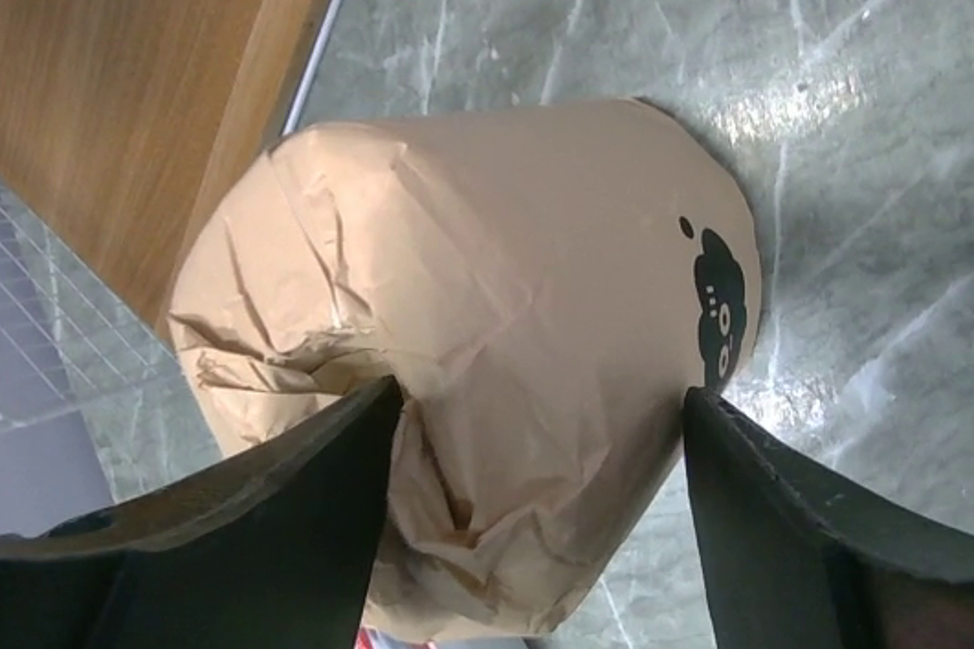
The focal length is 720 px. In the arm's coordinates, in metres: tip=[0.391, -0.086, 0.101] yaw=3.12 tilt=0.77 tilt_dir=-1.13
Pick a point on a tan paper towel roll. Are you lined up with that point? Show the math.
Tan paper towel roll: at (514, 294)
Where the gripper would land if it went straight down: (539, 399)
Offset right in the picture: about 0.007 m (measured in the arm's xy plane; from this camera angle, the point appears left of the landing spot)
Offset up in the picture: about 0.026 m
Picture right, in the arm's axes = (cos(yaw), sin(yaw)) = (cos(3.12), sin(3.12)) = (-1.000, 0.022)
Picture up, in the arm's axes = (-sin(yaw), cos(yaw)) = (-0.022, -1.000)
Move = offset right * picture right + offset up * picture up = 0.007 * (-1.000, 0.022) + 0.026 * (-0.022, -1.000) = (-0.008, -0.026) m
Goal = tip + move = (0.391, -0.086) + (-0.008, -0.026) = (0.383, -0.112) m
Distance to move = sqrt((-0.008)^2 + (-0.026)^2) = 0.027 m
Lined up (within 0.02 m)? 0.027 >= 0.02, so no
